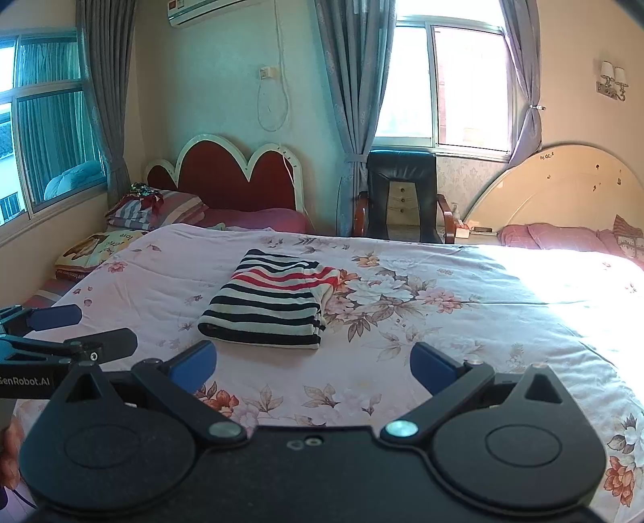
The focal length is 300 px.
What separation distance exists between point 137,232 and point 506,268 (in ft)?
6.509

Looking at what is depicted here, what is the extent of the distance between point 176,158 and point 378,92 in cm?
171.9

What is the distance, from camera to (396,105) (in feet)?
5.649

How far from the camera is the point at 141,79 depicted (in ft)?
6.425

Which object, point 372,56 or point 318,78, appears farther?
point 318,78

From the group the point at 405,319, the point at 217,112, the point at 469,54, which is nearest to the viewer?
the point at 405,319

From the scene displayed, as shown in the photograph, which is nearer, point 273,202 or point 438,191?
point 438,191

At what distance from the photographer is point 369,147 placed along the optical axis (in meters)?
1.749

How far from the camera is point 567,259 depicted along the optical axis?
2.262 feet

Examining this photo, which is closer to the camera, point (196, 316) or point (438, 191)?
point (196, 316)

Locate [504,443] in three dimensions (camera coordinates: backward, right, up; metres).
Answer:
(-0.047, 0.040, -0.036)

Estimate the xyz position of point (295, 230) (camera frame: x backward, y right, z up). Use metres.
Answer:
(-1.916, -0.132, 0.282)

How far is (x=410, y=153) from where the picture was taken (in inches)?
68.06

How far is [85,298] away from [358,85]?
1770mm

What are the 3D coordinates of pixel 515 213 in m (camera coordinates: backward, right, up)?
(-1.729, 1.391, 0.429)

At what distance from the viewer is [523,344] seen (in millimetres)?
449

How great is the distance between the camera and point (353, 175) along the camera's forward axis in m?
1.844

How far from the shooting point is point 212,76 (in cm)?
185.1

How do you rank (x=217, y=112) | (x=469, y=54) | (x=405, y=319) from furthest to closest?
1. (x=217, y=112)
2. (x=469, y=54)
3. (x=405, y=319)

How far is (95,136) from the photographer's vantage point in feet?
5.629

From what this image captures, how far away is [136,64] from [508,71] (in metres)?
3.018

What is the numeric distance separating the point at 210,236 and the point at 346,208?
117.6cm

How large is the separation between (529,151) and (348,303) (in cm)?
182.7
